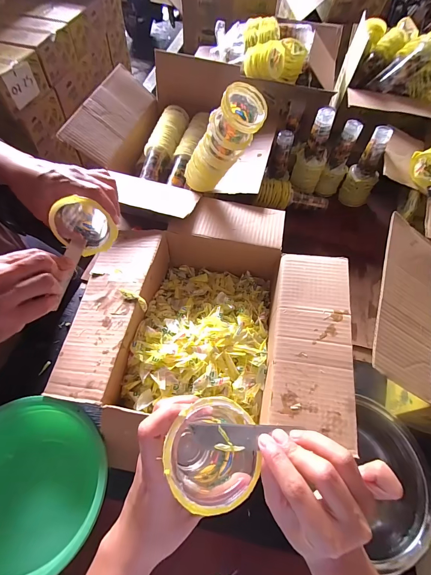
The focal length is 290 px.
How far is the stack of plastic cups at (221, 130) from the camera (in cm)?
54.0
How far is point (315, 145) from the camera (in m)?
0.718
